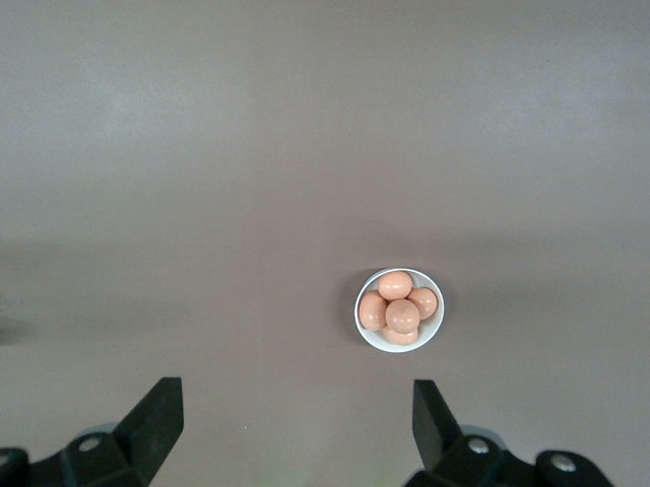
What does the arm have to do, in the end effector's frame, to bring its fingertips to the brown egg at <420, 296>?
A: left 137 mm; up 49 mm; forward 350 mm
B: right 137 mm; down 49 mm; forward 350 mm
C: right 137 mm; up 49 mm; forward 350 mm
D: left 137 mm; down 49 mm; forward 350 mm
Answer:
B
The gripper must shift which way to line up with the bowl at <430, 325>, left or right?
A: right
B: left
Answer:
A
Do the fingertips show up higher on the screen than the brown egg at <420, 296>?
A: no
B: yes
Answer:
A
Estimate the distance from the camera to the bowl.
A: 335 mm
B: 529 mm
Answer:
B
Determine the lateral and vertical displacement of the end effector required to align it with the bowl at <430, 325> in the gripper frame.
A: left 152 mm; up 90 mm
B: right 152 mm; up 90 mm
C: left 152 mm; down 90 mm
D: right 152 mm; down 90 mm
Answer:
D
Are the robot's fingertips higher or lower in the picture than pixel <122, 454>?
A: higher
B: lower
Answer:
A
